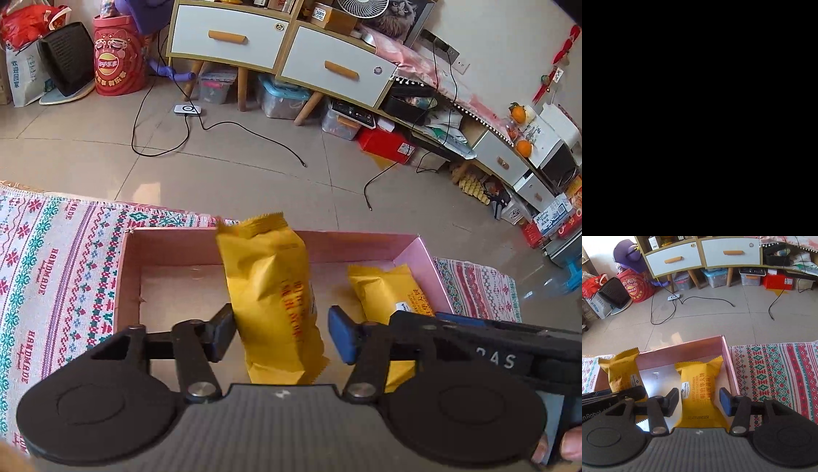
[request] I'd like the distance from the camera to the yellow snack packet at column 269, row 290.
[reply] 12.9 centimeters
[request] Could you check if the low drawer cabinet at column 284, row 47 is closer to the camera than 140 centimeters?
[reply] yes
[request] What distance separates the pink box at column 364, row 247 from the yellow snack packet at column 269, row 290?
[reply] 12.9 centimeters
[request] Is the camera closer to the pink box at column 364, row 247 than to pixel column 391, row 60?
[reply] yes
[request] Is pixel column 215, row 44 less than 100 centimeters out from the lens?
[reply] yes
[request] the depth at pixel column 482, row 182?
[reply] 130.7 centimeters
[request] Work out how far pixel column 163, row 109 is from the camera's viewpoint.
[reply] 81.0 centimeters
